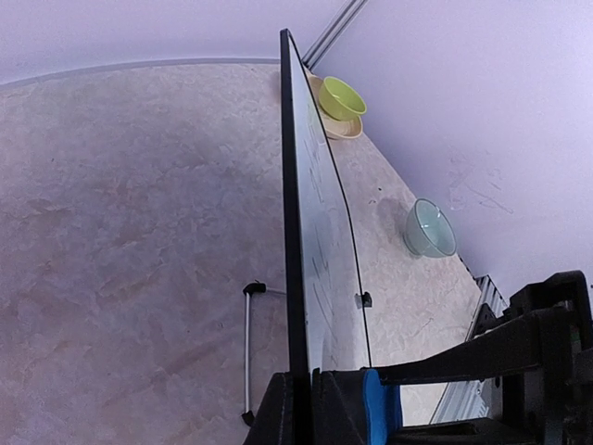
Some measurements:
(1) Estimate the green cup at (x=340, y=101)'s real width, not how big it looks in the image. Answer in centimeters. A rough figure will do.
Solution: 10cm wide.
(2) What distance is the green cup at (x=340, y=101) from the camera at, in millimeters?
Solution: It's 695mm away.
